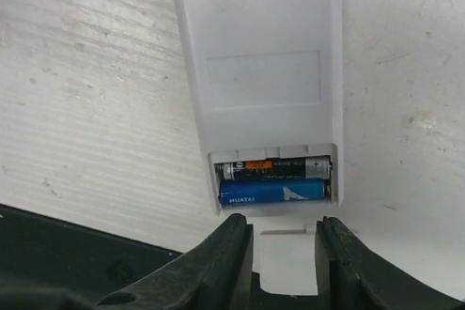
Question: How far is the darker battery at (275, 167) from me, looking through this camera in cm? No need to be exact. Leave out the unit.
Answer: 16

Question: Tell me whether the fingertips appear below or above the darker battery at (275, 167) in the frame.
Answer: below

